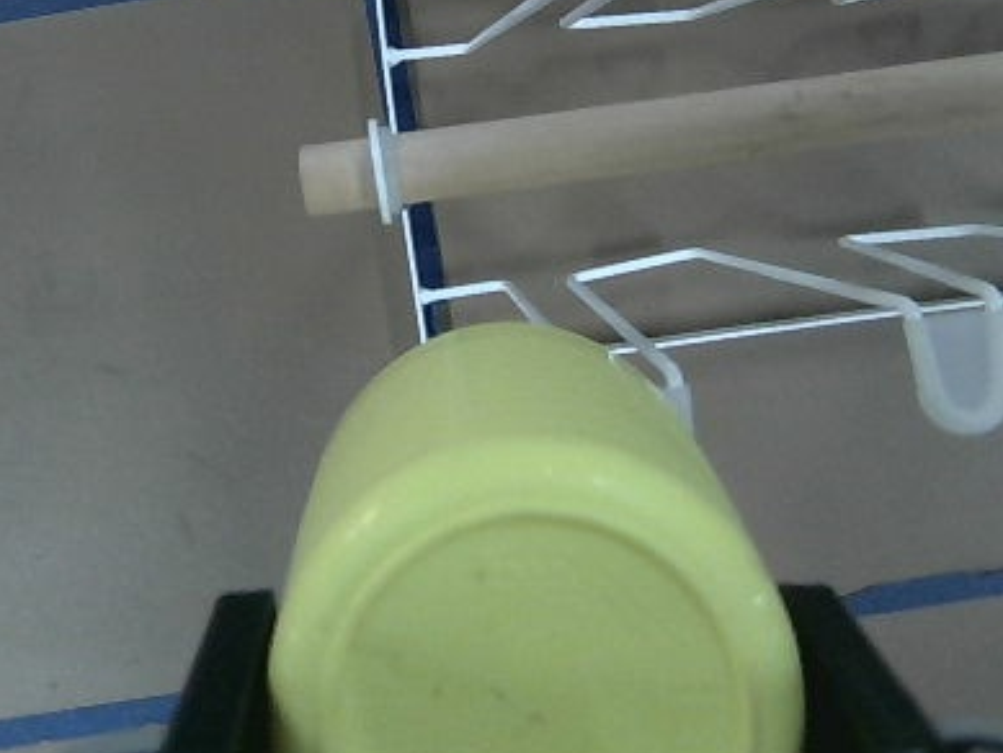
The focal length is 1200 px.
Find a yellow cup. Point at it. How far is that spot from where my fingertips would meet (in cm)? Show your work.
Where the fingertips would meet: at (521, 646), depth ≈ 16.0 cm
Yellow cup: at (535, 638), depth ≈ 13.1 cm
Ahead = object depth − fingertip depth = 13.1 − 16.0 = -2.9 cm
Right of the fingertips ≈ -0.1 cm
Down from the fingertips ≈ -1.1 cm
Straight-line distance = √(ahead² + right² + down²) = √((-2.9)² + (-0.1)² + (-1.1)²) = 3.1 cm
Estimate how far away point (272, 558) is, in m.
0.40
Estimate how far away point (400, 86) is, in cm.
39.2
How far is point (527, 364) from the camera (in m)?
0.16
